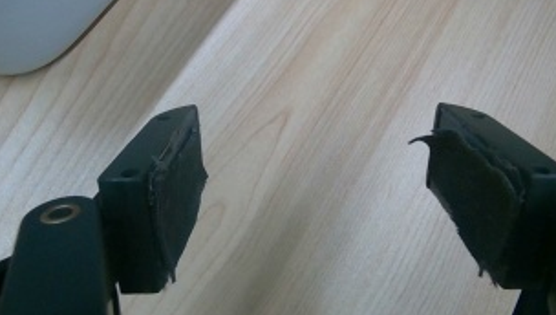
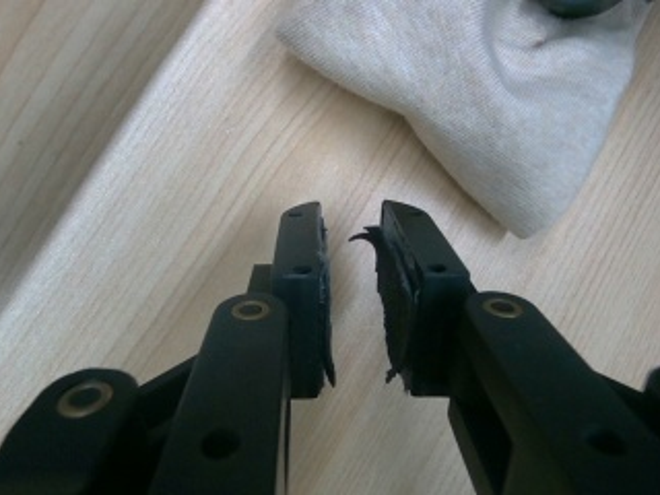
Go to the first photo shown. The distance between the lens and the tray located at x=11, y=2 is 13.1 centimeters.
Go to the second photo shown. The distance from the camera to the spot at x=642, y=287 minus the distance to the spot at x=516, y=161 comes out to 2.2 centimeters.
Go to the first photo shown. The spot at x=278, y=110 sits 17.7 centimeters from the camera.
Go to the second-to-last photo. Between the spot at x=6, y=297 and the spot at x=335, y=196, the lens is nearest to the spot at x=6, y=297.
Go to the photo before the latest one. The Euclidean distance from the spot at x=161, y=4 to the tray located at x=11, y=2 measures 6.6 centimeters.
